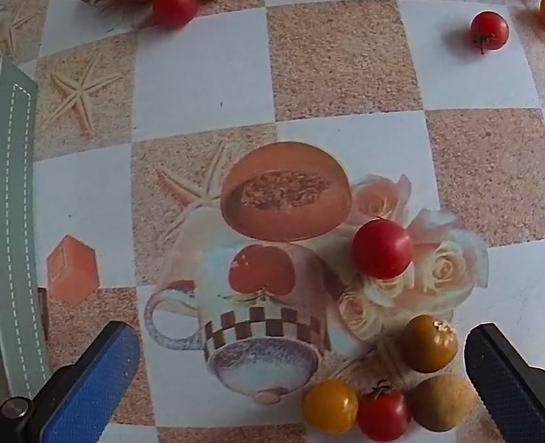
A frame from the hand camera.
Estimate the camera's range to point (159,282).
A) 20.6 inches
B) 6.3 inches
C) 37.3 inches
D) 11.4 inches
B)
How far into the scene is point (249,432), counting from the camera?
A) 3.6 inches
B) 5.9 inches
B)
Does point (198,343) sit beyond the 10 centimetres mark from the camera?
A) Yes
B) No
A)
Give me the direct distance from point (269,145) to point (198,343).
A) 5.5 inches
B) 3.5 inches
B)
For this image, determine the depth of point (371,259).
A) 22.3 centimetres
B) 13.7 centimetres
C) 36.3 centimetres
B)
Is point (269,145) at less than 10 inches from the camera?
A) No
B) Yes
B)
